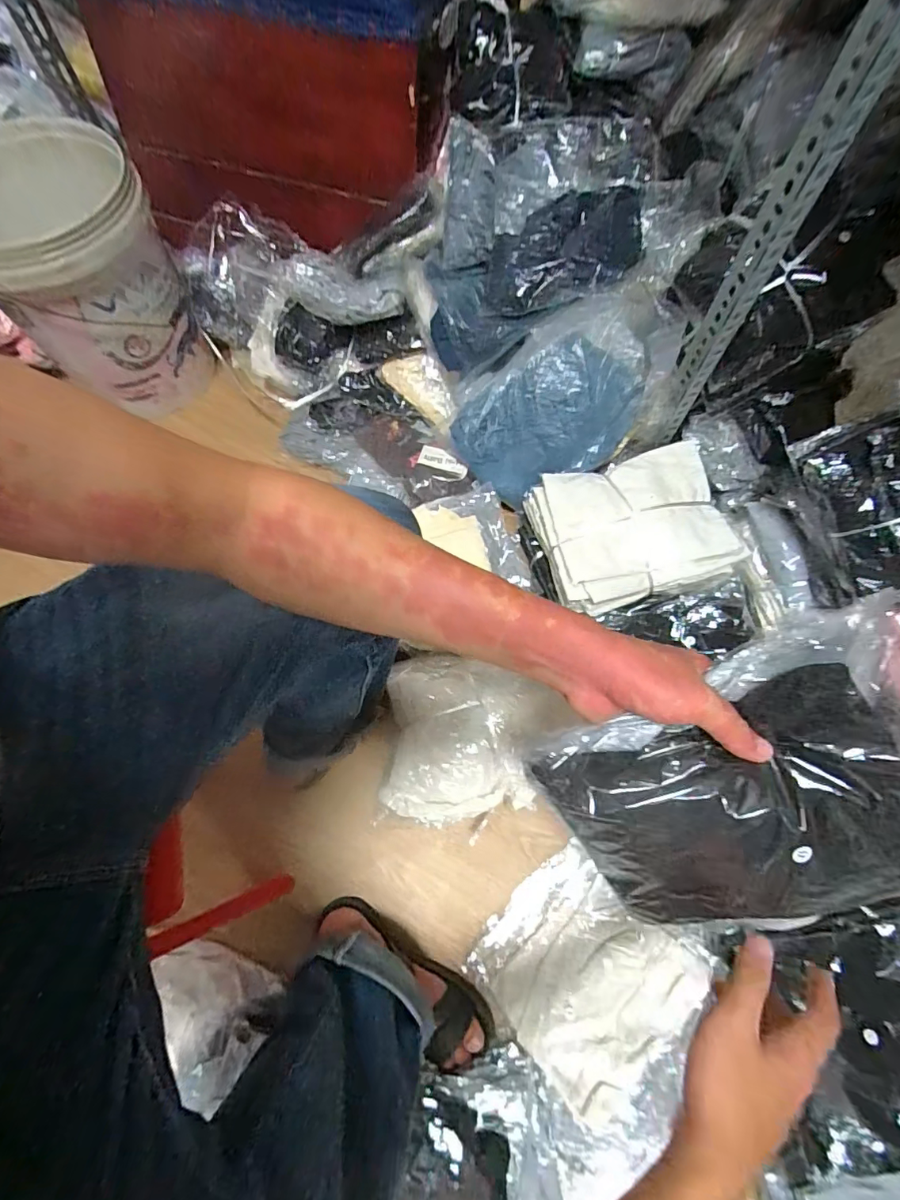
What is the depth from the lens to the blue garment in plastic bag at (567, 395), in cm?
78.6
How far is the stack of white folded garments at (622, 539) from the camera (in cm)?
76.6
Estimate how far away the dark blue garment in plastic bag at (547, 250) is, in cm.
78.9
